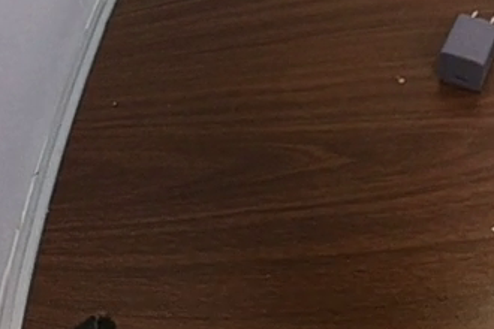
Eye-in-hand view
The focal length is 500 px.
Is the dark grey adapter over 0.07 m across? no
Does the dark grey adapter have to shift right or left so it's in the horizontal middle of the photo? left
